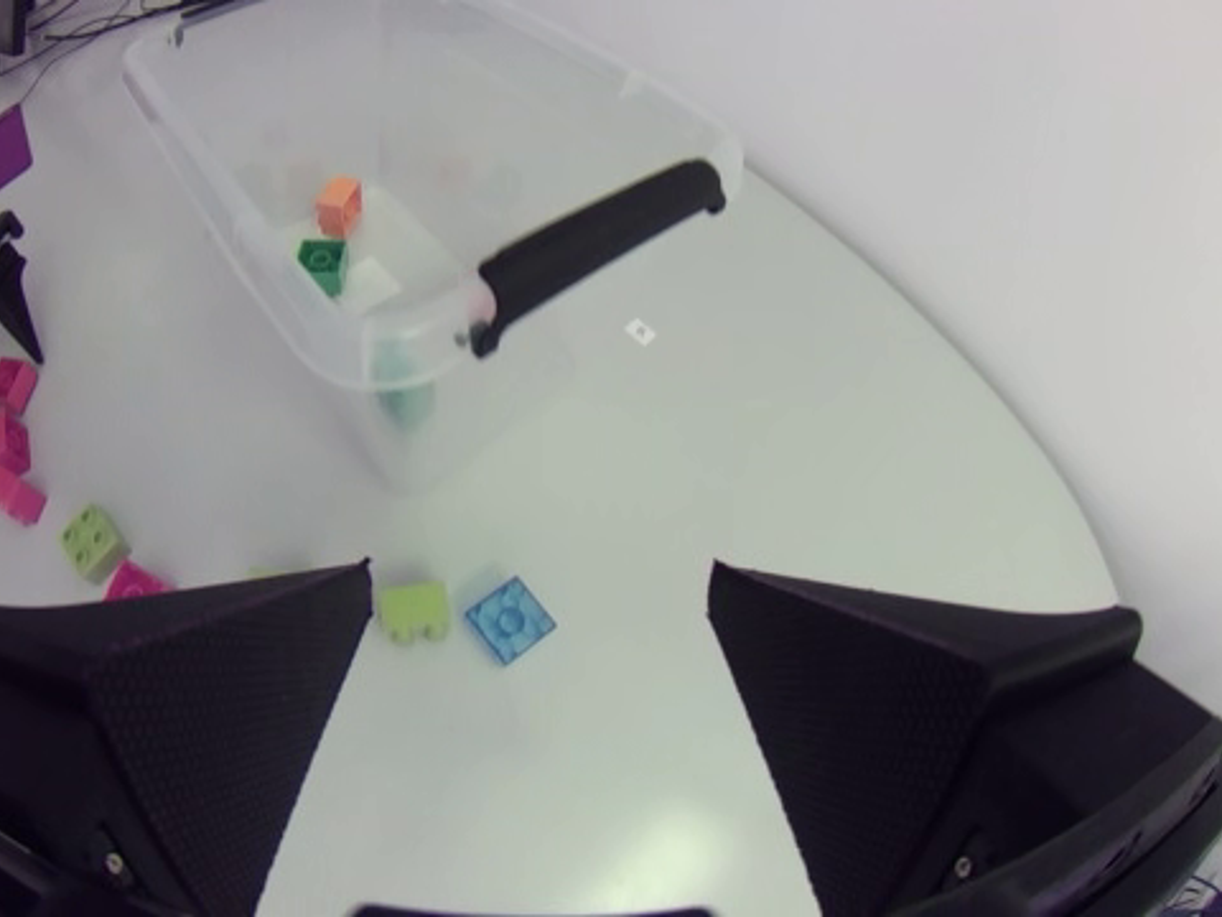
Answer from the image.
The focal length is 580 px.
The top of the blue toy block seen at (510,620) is 23 mm above the table.
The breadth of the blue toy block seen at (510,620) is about 30 mm.
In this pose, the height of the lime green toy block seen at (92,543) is 22 mm.
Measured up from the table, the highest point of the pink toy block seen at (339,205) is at 36 mm.
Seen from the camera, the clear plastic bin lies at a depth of 307 mm.
